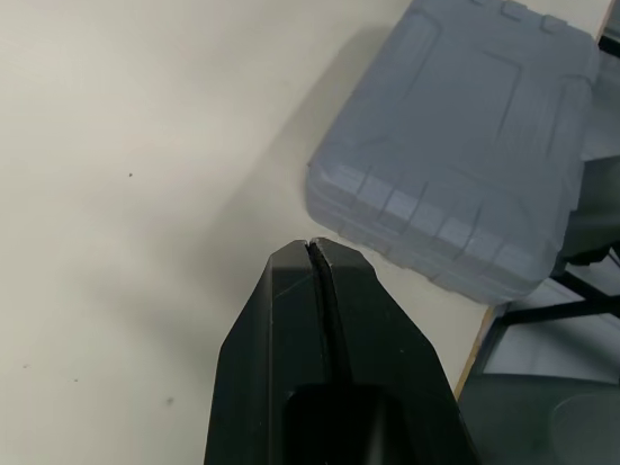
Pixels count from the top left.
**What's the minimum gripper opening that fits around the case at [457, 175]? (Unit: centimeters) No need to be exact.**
I'd estimate 12 cm.

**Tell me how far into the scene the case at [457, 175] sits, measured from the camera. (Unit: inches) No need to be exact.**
8 in or so.

